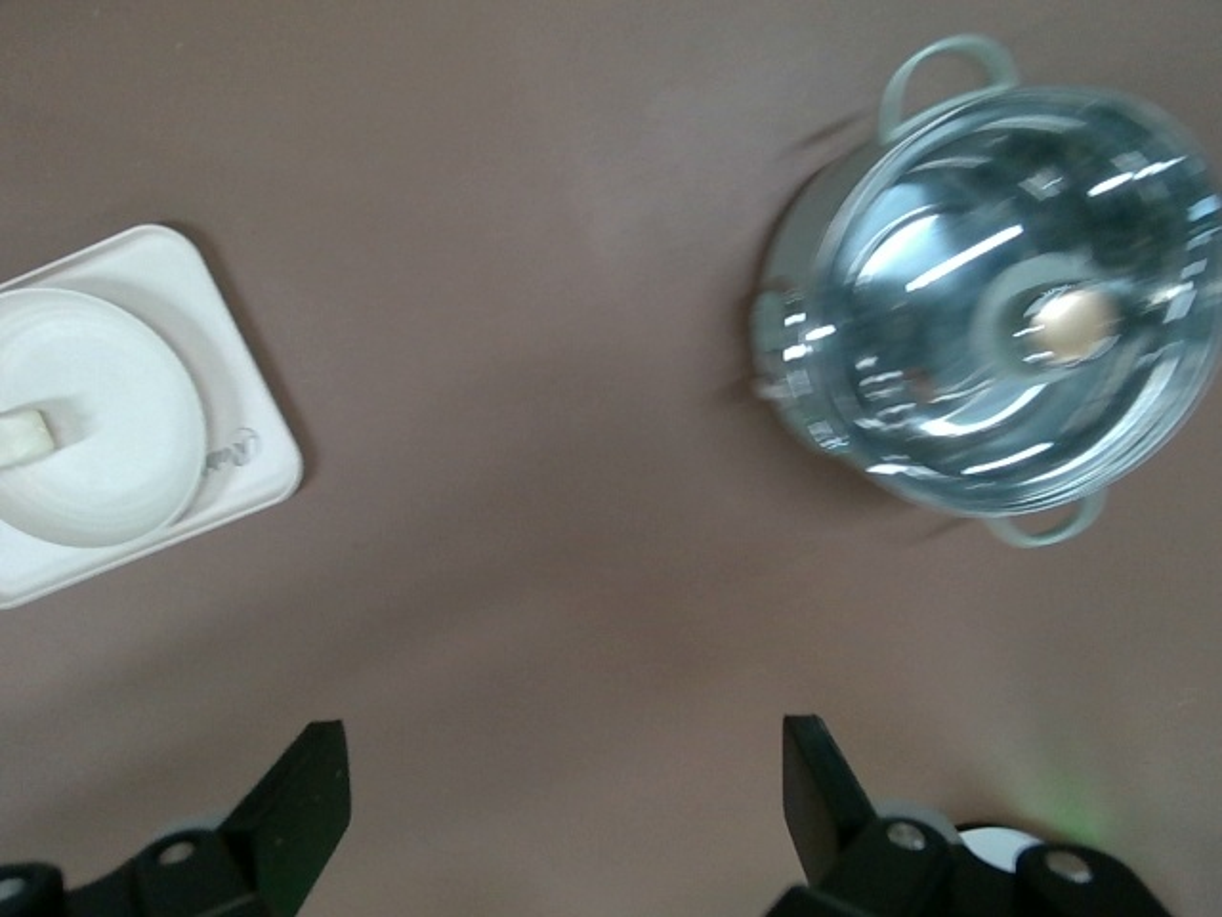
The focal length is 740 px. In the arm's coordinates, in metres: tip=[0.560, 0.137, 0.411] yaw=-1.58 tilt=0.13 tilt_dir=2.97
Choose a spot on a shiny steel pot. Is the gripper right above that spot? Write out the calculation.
Shiny steel pot: at (986, 316)
Spot straight below the gripper: (607, 406)
Offset right in the picture ≈ 0.208 m
Offset up in the picture ≈ 0.075 m
Picture right, in the arm's axes = (cos(yaw), sin(yaw)) = (cos(-1.58), sin(-1.58)) = (-0.009, -1.000)
Picture up, in the arm's axes = (-sin(yaw), cos(yaw)) = (1.000, -0.009)
Move = offset right * picture right + offset up * picture up = 0.208 * (-0.009, -1.000) + 0.075 * (1.000, -0.009) = (0.073, -0.209) m
Target = tip + move = (0.560, 0.137) + (0.073, -0.209) = (0.633, -0.072) m
Length of the move = sqrt(0.073^2 + (-0.209)^2) = 0.221 m
Lined up (within 0.02 m)? 0.221 >= 0.02, so no
